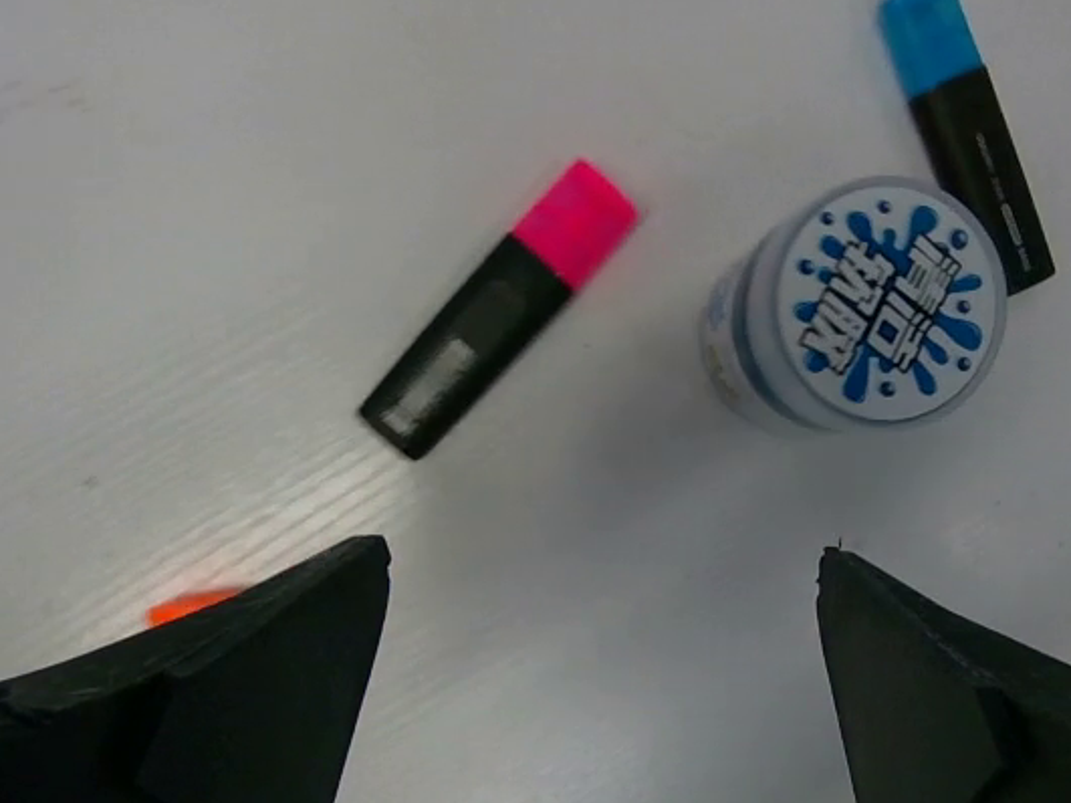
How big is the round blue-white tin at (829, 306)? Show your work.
True size: about 8.4 cm
Edges: (703, 320), (1005, 287)
Size in pixels = sqrt((1005 - 703)^2 + (320 - 287)^2) = 304 px
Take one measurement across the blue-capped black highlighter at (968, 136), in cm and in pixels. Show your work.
True size: about 2.6 cm
Edges: (929, 152), (1006, 122)
Size in pixels = sqrt((1006 - 929)^2 + (152 - 122)^2) = 83 px
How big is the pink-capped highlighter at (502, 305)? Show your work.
True size: about 10.3 cm
Edges: (383, 434), (614, 186)
Size in pixels = sqrt((614 - 383)^2 + (434 - 186)^2) = 339 px
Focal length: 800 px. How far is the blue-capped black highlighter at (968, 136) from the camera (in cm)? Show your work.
Distance = focal length * true size / size in pixels = 800 * 2.6 / 83 = 25.1 cm
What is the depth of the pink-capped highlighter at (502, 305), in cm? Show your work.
Distance = focal length * true size / size in pixels = 800 * 10.3 / 339 = 24.3 cm
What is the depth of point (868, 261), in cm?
19.6
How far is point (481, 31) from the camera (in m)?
0.248
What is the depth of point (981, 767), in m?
0.079
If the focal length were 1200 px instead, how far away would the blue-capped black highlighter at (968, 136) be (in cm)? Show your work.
Distance = focal length * true size / size in pixels = 1200 * 2.6 / 83 = 37.6 cm
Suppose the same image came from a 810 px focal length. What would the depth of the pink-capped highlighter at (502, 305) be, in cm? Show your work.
Distance = focal length * true size / size in pixels = 810 * 10.3 / 339 = 24.6 cm
